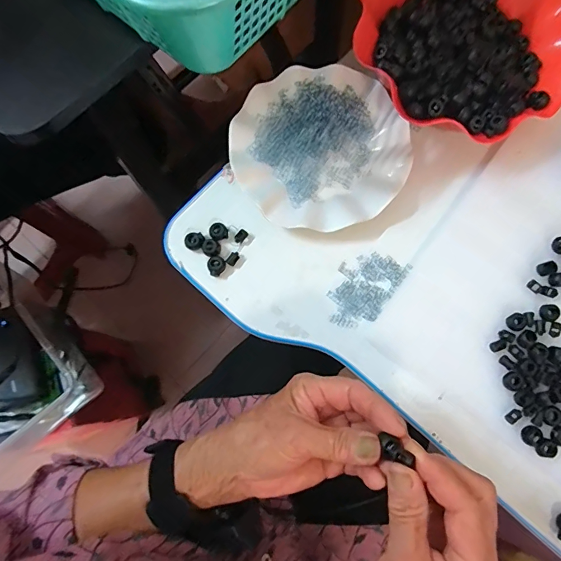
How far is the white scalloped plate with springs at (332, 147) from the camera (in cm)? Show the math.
Endpoints: (228, 147), (412, 147)
True size ~ 19.2 cm
Size in pixels = 412 - 228 = 184 px
Focal length ~ 420 px
Depth = focal length * true size / size in pixels = 420 * 19.2 / 184 = 43.8 cm
